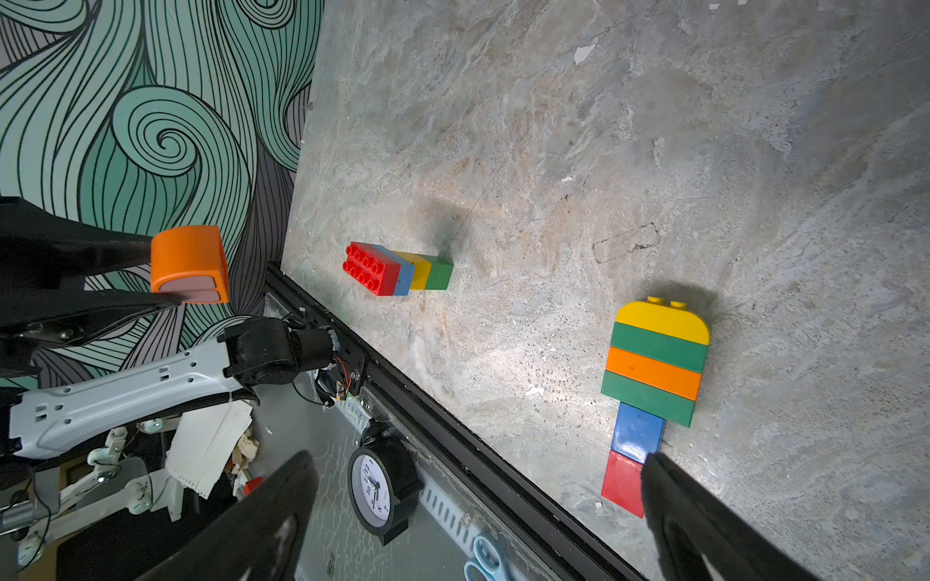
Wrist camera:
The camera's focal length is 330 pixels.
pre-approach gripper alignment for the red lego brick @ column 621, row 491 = right by 11.7 centimeters, down by 16.4 centimeters
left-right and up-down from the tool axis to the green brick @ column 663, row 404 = right by 14.0 centimeters, down by 9.4 centimeters
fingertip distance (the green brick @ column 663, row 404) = 20.8 centimeters
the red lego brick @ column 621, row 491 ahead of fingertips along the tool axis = 10.4 centimeters
